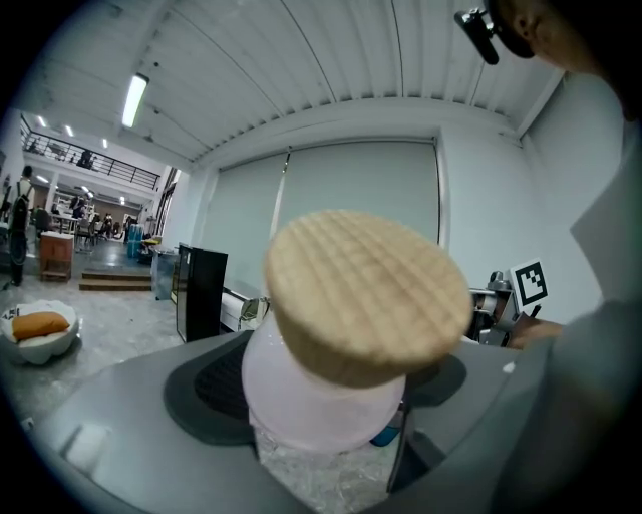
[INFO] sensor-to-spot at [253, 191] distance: 2.0 m
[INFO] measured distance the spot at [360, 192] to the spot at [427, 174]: 0.7 m
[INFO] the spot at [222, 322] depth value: 1.8 m
